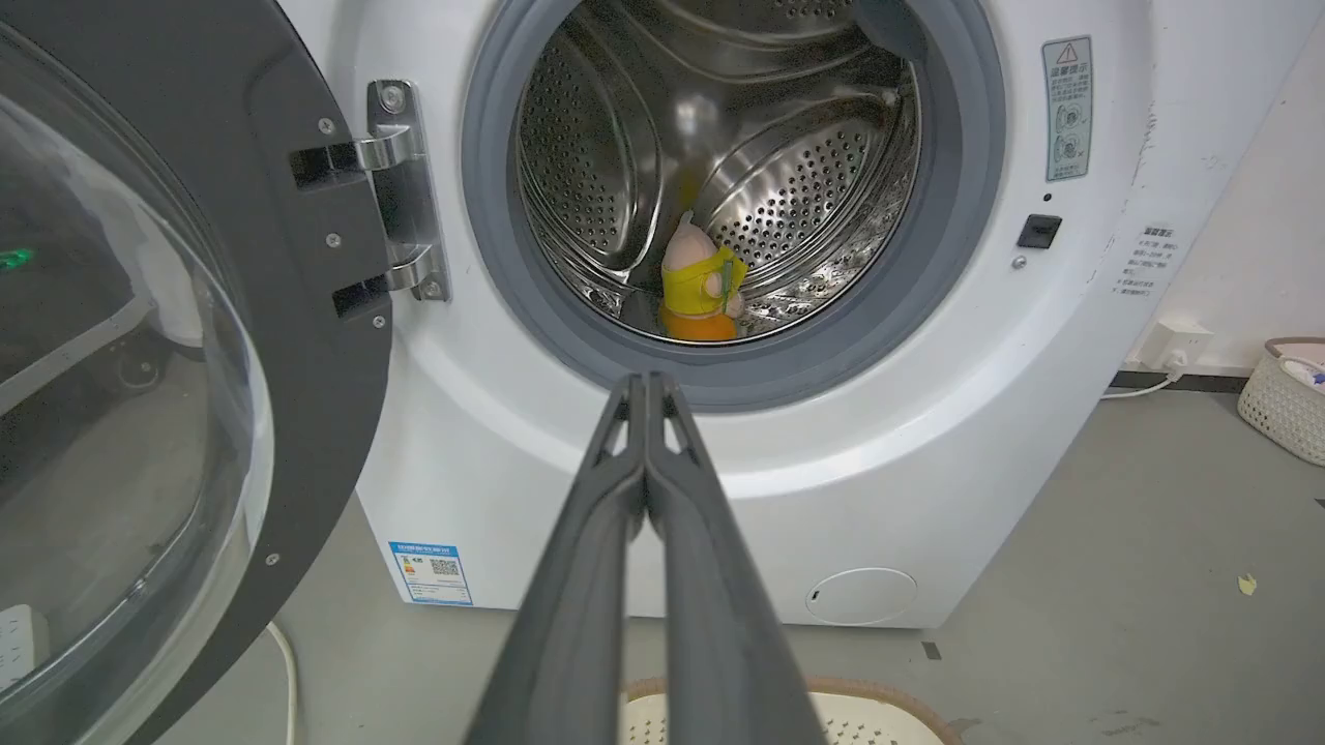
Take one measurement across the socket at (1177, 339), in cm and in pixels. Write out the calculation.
Physical size ≈ 10.4 cm
Edge pixels: (1159, 370), (1188, 322)
Size in pixels = √((1188 - 1159)² + (370 - 322)²) = 56 px
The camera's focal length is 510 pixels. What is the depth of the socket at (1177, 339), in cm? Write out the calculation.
Distance from the camera = focal length · physical size / size in pixels = 510 · 10.4 / 56 = 94.7 cm
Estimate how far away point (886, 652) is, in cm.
57.4
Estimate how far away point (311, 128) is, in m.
0.243
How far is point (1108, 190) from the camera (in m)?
0.302
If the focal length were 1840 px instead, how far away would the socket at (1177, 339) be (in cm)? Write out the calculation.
Distance from the camera = focal length · physical size / size in pixels = 1840 · 10.4 / 56 = 341.7 cm
